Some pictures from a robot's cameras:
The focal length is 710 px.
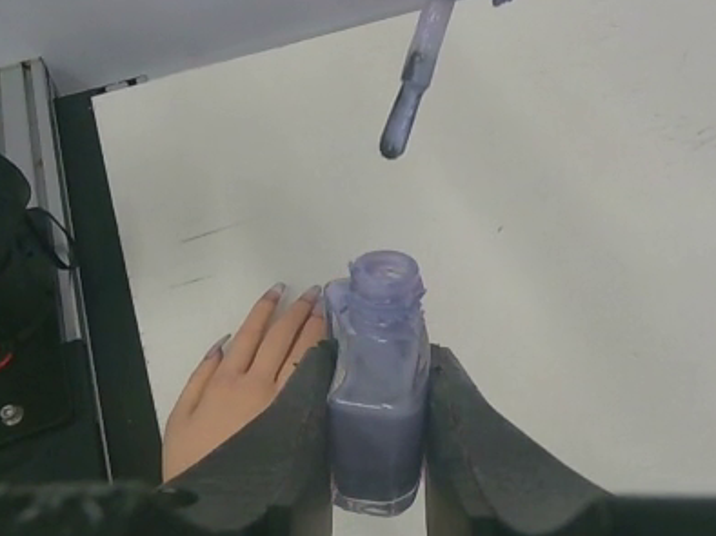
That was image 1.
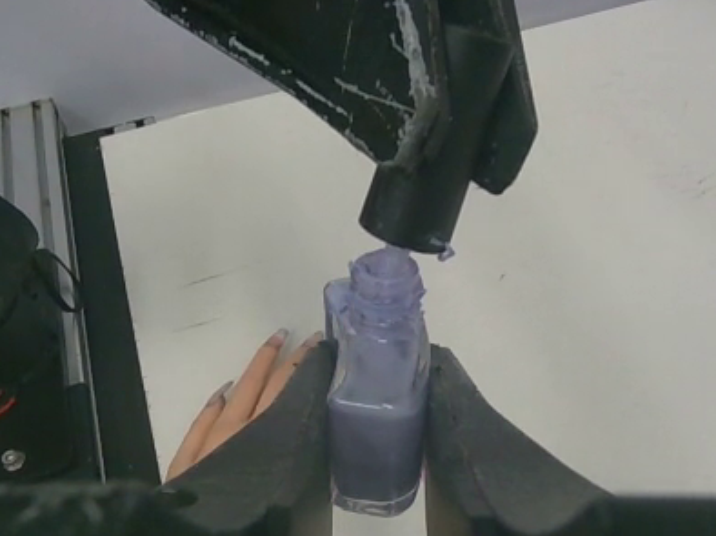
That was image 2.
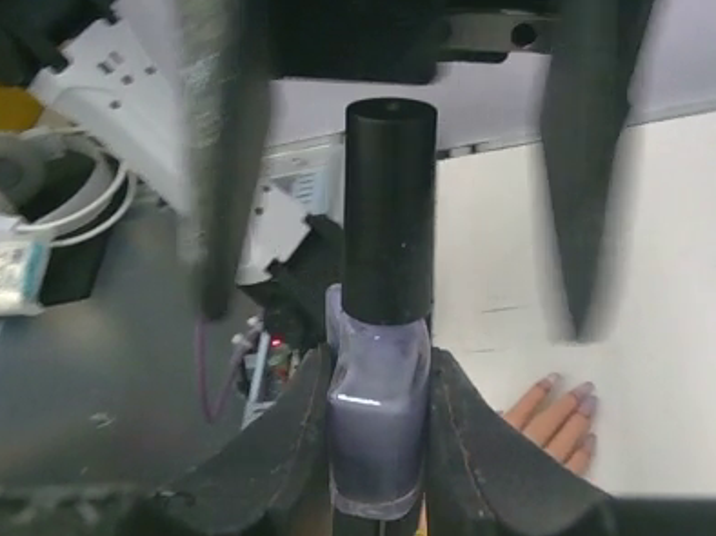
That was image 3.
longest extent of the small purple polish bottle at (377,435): 0.072m
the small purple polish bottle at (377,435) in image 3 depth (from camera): 0.116m
